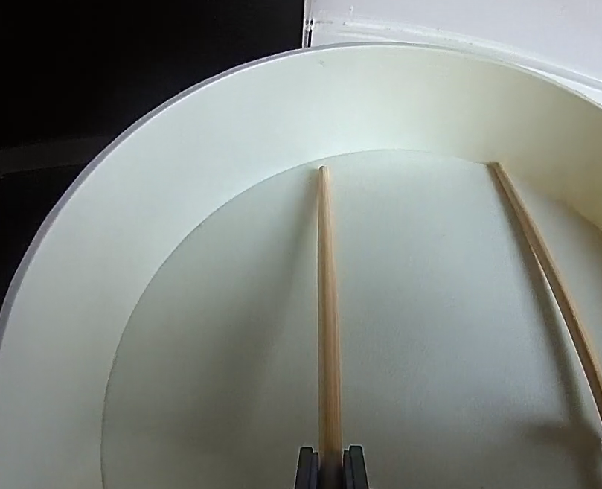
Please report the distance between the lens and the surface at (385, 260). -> Estimated at 180 millimeters.
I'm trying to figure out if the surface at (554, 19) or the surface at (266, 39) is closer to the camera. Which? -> It's the surface at (266, 39).
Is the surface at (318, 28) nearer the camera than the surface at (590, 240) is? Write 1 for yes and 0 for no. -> 0
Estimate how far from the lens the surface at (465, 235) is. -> Maybe 190 millimeters.
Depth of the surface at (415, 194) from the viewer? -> Estimated at 202 millimeters.
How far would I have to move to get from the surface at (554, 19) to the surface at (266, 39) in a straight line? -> That's roughly 193 millimeters.
